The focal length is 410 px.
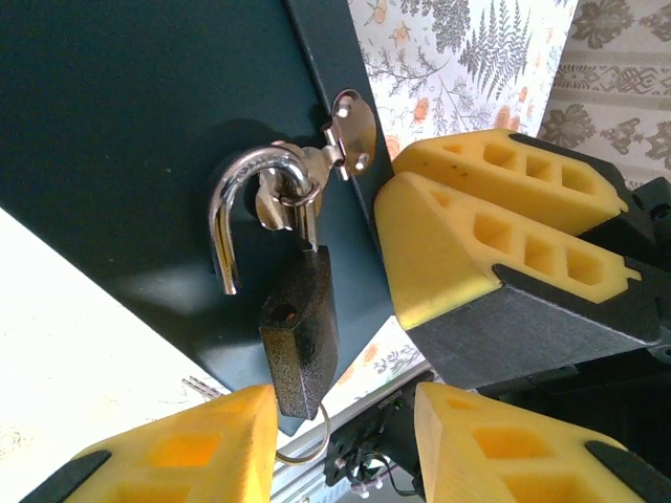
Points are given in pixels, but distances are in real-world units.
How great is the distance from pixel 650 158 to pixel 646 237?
1.789 feet

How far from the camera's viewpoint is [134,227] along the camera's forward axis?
7.6 centimetres

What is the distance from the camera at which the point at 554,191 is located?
0.113m

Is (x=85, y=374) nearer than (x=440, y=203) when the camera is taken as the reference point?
No

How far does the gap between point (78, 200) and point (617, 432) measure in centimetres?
13.5

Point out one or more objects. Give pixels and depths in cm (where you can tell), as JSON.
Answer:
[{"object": "thin key ring", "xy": [322, 446]}, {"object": "silver shackle", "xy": [221, 210], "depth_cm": 8.2}, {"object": "dark blue box", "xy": [127, 126], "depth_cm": 6.6}, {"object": "padlock", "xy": [302, 335], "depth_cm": 9.0}]

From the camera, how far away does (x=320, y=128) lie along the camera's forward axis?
0.090 metres

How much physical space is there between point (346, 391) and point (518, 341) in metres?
0.335

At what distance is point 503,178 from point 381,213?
0.036 m

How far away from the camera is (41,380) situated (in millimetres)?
190

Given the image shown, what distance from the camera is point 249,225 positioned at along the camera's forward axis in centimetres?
9.1

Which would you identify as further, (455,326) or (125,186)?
(455,326)

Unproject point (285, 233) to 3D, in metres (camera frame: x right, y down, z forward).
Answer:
(-0.013, -0.005, 0.099)

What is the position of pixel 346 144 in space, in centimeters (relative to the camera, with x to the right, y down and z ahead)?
(0.2, -2.5, 9.5)

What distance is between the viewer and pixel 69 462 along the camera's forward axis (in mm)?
61

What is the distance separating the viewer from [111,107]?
0.209ft

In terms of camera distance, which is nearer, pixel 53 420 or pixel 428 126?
pixel 53 420

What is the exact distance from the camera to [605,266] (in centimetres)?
9.9
